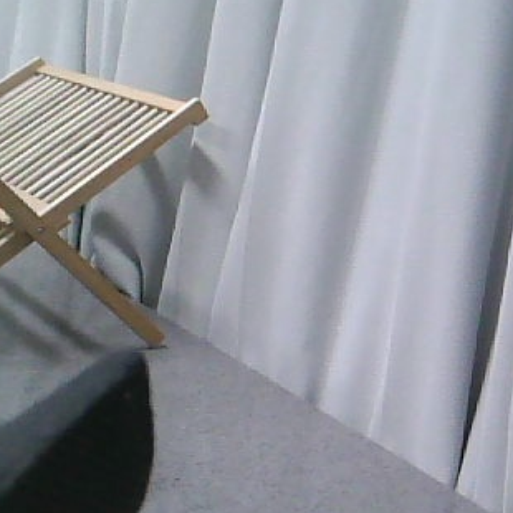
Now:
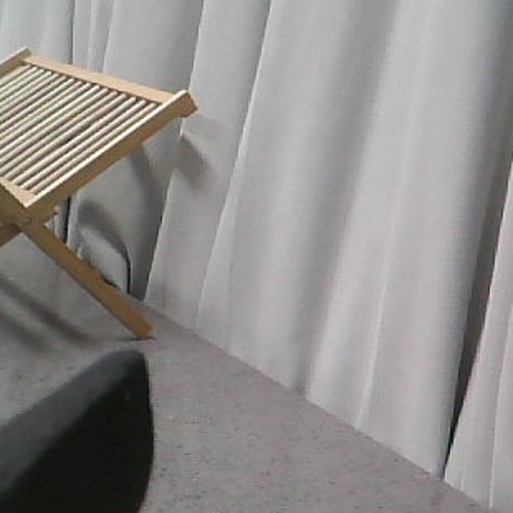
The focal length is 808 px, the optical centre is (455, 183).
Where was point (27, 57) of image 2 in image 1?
[40, 66]
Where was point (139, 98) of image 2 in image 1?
[151, 106]
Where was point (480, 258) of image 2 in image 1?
[492, 265]
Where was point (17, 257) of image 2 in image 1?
[31, 266]
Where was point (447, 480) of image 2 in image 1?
[459, 490]
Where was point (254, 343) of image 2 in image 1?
[266, 351]
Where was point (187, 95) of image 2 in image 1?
[199, 103]
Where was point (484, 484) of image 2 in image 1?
[497, 494]
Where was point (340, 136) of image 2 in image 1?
[350, 142]
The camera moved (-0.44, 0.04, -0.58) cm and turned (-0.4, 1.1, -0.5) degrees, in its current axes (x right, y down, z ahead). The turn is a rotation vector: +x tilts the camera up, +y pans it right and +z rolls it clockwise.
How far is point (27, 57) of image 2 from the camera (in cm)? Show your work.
Same point in image 1: (40, 66)
Lens distortion: small
With the camera's turn undone = (40, 66) rotated by (0.4, -1.1, 0.5) degrees = (21, 55)
Shift in x = 21 - 27 = -6 px, too small to triangulate
Depth by eye: about 111.8 cm
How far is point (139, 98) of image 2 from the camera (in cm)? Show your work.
Same point in image 1: (151, 106)
Lens distortion: small
With the camera's turn undone = (151, 106) rotated by (0.4, -1.1, 0.5) degrees = (134, 97)
Shift in x = 134 - 139 = -5 px, too small to triangulate
Depth by eye: about 89.4 cm
